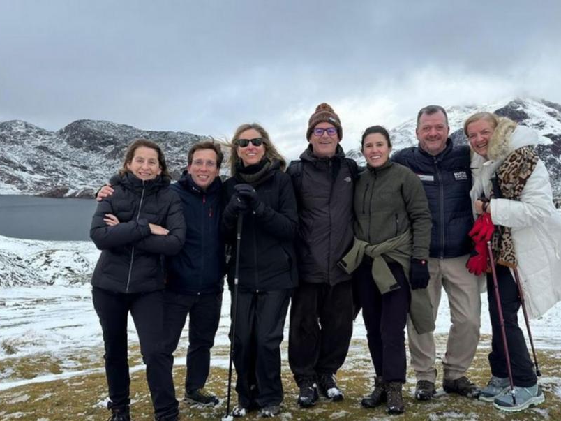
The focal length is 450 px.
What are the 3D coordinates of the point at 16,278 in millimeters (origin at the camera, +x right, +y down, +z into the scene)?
(-19249, 4931, 32137)

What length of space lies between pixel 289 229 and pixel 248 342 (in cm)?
163

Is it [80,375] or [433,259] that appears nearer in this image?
[433,259]

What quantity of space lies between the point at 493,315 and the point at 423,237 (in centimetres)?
152

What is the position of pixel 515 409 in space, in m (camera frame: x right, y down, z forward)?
(2.93, 2.47, 5.58)

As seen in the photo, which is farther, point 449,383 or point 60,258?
point 60,258

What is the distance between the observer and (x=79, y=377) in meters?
9.67

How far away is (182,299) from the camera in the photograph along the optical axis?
20.1 feet

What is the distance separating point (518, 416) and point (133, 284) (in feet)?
16.4

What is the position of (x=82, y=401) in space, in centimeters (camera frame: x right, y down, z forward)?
(-312, 302, 698)

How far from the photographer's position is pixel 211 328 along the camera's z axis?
6469mm

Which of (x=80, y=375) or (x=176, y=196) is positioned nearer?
(x=176, y=196)

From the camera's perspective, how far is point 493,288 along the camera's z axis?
614 cm

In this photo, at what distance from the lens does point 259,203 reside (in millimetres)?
5664

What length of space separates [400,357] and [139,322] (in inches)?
134

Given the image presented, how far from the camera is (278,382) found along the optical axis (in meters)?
5.98

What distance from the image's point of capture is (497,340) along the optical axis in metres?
6.17

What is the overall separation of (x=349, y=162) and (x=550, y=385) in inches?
169

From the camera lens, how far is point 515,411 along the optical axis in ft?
18.3

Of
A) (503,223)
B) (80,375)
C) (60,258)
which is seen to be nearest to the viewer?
(503,223)

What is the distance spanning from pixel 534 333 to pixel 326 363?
13896mm

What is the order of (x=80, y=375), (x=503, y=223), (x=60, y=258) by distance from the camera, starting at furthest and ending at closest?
(x=60, y=258) → (x=80, y=375) → (x=503, y=223)

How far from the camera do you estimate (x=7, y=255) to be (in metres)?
36.1
